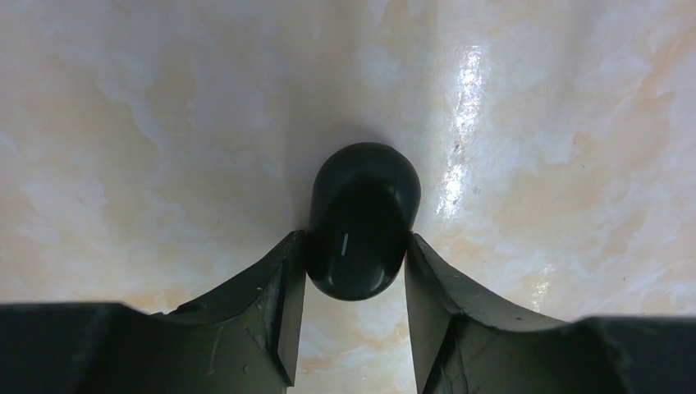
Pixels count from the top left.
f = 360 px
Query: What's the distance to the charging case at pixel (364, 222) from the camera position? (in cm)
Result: 12.4cm
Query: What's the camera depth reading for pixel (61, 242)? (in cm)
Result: 13.9cm
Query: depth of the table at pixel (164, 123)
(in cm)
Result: 12.2cm
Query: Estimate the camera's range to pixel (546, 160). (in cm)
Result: 14.9cm
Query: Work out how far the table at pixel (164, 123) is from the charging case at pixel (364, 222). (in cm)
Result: 7.7cm
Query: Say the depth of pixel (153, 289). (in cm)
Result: 15.6cm
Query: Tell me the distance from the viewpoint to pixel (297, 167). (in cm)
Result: 13.6cm
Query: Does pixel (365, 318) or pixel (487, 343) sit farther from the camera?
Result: pixel (365, 318)
